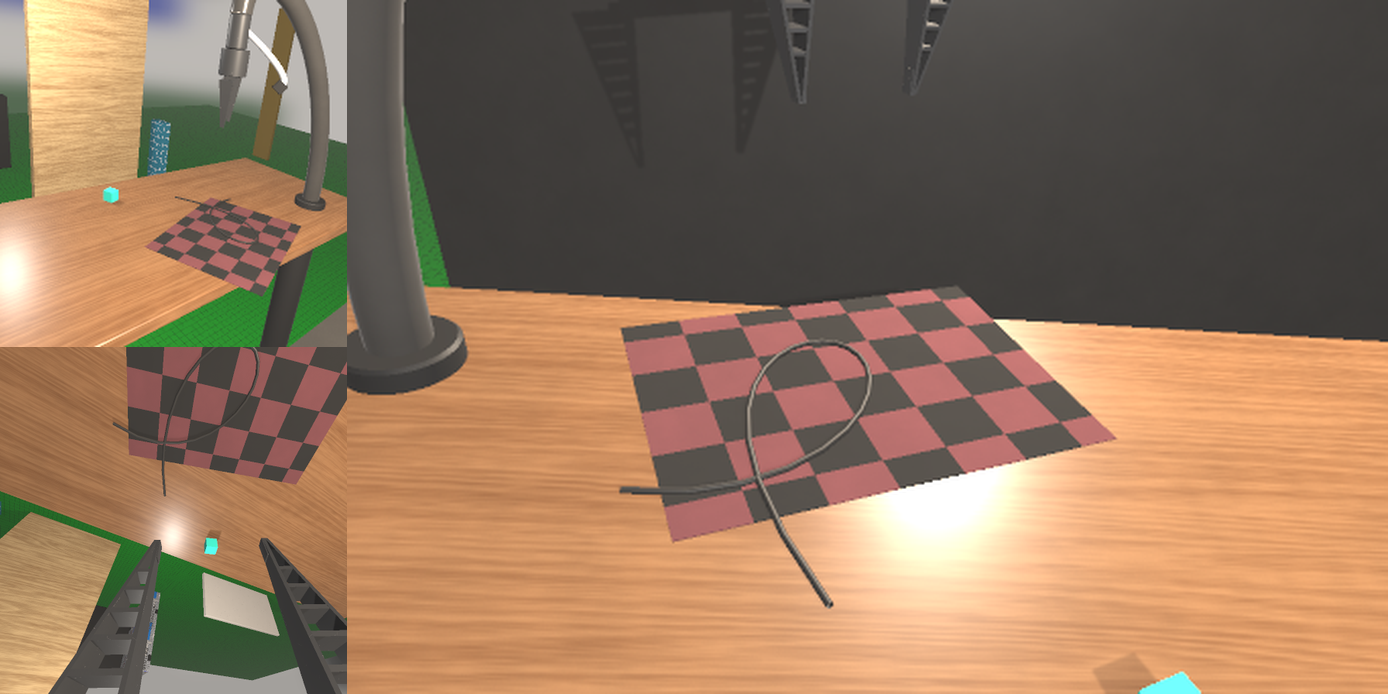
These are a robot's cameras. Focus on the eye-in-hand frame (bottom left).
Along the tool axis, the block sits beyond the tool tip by 8.8 inches.
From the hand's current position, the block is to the right.
